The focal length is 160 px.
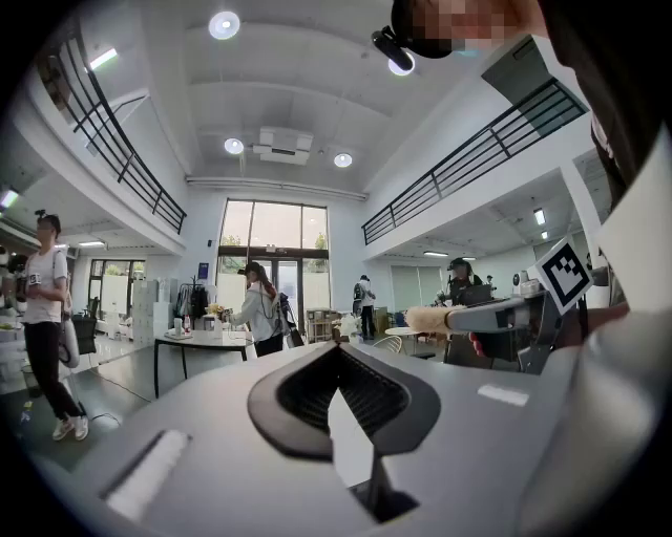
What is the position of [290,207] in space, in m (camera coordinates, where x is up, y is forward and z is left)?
(2.052, 5.275, 1.553)

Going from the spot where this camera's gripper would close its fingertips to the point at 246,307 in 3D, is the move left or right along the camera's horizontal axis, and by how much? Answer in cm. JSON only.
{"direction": "left", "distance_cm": 89.3}

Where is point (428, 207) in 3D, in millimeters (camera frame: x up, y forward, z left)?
(1253, 2996, -2024)

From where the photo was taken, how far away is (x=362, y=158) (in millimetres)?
4704

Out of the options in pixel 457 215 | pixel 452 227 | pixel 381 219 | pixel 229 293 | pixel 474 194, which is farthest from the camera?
pixel 381 219

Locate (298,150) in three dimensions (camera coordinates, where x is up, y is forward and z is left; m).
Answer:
(3.278, 3.874, 1.018)

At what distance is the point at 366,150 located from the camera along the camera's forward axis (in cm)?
436.5

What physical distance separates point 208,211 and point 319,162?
154.13 inches

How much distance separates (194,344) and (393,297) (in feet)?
18.580

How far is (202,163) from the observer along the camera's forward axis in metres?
3.717

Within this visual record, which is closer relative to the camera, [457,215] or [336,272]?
[457,215]

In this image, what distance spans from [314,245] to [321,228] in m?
0.741

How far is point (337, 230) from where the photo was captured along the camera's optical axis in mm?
5404

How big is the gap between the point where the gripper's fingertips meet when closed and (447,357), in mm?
1532

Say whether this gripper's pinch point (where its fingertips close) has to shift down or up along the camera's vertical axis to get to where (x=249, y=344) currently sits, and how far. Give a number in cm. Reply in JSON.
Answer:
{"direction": "down", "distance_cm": 71.7}

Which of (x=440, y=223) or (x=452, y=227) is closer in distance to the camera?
(x=440, y=223)

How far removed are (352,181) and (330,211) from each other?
4.925ft

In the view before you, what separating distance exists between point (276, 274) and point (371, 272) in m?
3.161

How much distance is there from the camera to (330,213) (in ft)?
17.895

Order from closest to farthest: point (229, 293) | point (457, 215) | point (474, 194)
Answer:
point (474, 194), point (457, 215), point (229, 293)

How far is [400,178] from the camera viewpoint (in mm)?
3950

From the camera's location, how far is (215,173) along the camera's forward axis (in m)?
3.943

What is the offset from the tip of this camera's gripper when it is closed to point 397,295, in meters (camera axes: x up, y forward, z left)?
(-1.067, 5.513, -2.337)

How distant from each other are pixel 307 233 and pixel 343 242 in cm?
129.5

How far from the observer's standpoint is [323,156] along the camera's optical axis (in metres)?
4.589

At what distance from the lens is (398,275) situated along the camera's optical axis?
5.842m

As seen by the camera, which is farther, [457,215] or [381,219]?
[381,219]
